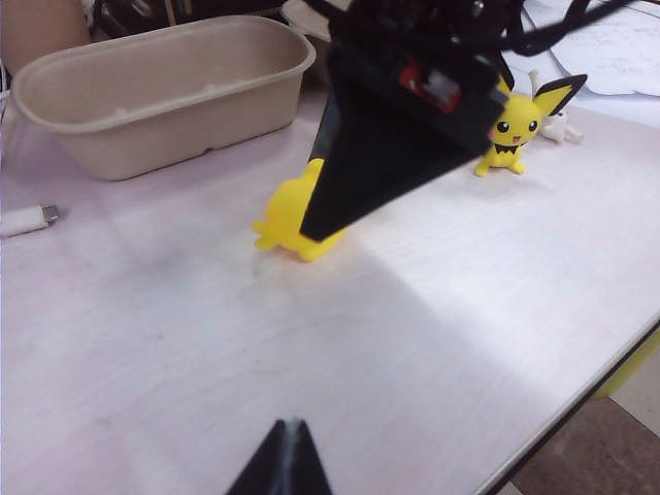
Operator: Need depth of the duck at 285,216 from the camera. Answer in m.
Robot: 0.229m
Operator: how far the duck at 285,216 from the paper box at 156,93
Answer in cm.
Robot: 19.1cm
